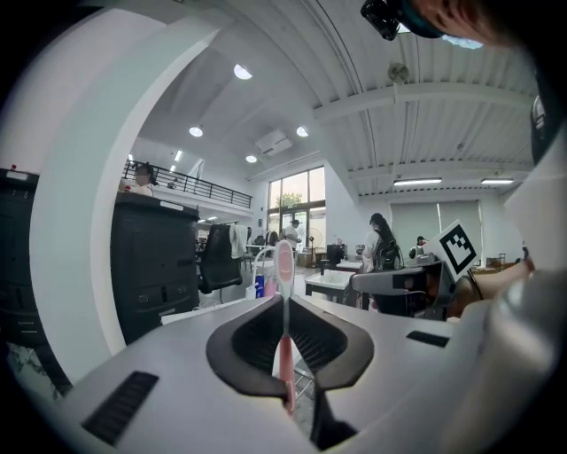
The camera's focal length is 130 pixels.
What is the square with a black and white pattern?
It is a printed fiducial marker, like those used for tracking.
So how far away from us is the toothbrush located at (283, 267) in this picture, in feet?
0.3 feet
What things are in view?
Gripper, pink and white utensil, patterned marker, office chair, black cabinets, tables, people, railing, windows, ceiling lights.
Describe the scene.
A wide fisheye view shows a gripper with black jaws in a bright, high-ceilinged workspace. Several people are around the room among tables and chairs, with a railed upper level on the left and tall windows at the back.
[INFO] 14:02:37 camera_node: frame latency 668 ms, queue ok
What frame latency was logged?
The logged frame latency was 668 ms.
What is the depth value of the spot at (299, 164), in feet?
19.4 feet
